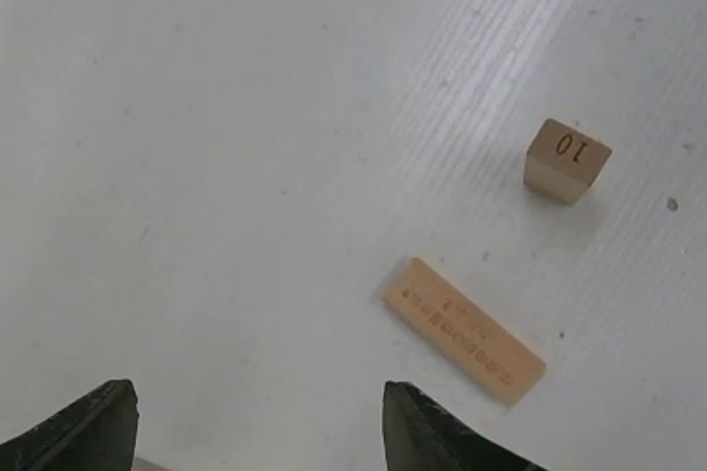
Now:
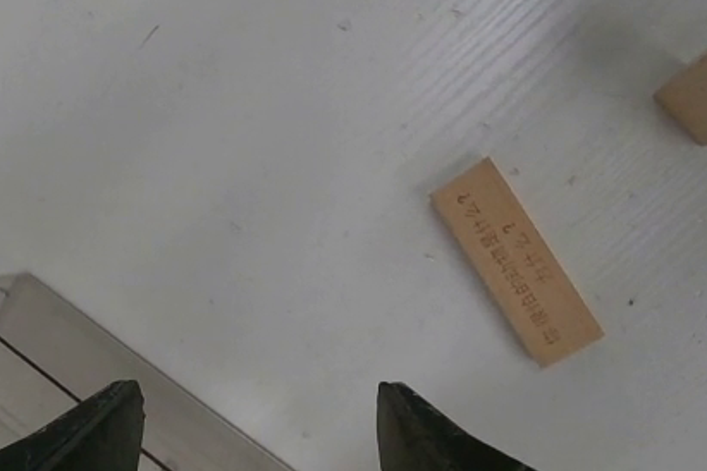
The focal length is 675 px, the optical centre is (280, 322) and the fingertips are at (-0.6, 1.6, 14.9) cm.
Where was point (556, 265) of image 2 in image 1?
[493, 322]
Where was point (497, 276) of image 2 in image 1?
[450, 344]
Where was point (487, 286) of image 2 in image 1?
[445, 354]
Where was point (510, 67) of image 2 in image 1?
[413, 188]
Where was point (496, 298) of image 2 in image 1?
[455, 361]
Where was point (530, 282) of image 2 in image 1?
[477, 341]
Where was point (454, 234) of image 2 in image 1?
[409, 321]
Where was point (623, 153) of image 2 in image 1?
[516, 226]
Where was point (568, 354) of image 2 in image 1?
[527, 390]
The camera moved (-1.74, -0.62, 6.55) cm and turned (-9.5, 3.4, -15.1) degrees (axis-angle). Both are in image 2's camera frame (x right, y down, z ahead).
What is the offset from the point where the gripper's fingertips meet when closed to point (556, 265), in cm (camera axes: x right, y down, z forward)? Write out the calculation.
In image 1: (493, 322)
Lens distortion: small
Without the rotation = (493, 322) rotated by (9.5, -3.4, 15.1) degrees = (459, 261)
Shift in x = 459 − 556 = -97 px
Pixels from centre = 459 − 280 = 179 px
Depth = (focal length × move right − pixels from centre × move ahead) ÷ shift = (675 × (-1.74) − 179 × 6.55) ÷ (-97) = (-1174.5 − 1172.45) ÷ (-97) = -2346.95 ÷ (-97) = 24.2 cm
Right of the camera = (x − centre x) × depth ÷ focal length = (556 − 280) × 24.2 ÷ 675 = 9.9 cm
Down from the camera = (y − centre y) × depth ÷ focal length = (265 − 322) × 24.2 ÷ 675 = -2.0 cm
Offset = (right, down, depth) − fingertips = (9.9, -2.0, 24.2) − (-0.6, 1.6, 14.9) = (10.5, -3.6, 9.3) cm
Between the fingers? no
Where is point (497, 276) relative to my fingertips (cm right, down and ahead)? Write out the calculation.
In image 1: (450, 344)
Lens distortion: small
Without the rotation = (450, 344) rotated by (9.5, -3.4, 15.1) degrees = (412, 271)
Shift in x = 412 − 497 = -85 px
Pixels from centre = 412 − 280 = 132 px
Depth = (focal length × move right − pixels from centre × move ahead) ÷ shift = (675 × (-1.74) − 132 × 6.55) ÷ (-85) = (-1174.5 − 864.6) ÷ (-85) = -2039.1 ÷ (-85) = 24.0 cm
Right of the camera = (x − centre x) × depth ÷ focal length = (497 − 280) × 24.0 ÷ 675 = 7.7 cm
Down from the camera = (y − centre y) × depth ÷ focal length = (276 − 322) × 24.0 ÷ 675 = -1.6 cm
Offset = (right, down, depth) − fingertips = (7.7, -1.6, 24.0) − (-0.6, 1.6, 14.9) = (8.3, -3.2, 9.1) cm
Between the fingers? no
